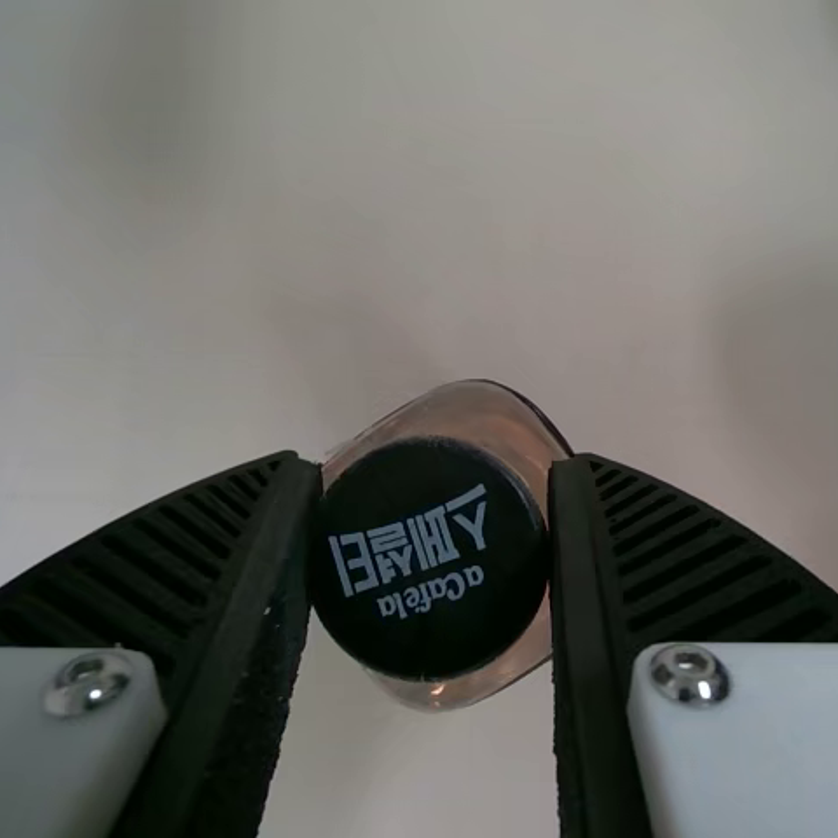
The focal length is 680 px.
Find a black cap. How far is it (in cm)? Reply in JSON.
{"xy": [432, 554], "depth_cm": 10.9}
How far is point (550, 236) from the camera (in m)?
0.29
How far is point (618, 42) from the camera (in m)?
0.30
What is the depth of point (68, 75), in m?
0.32
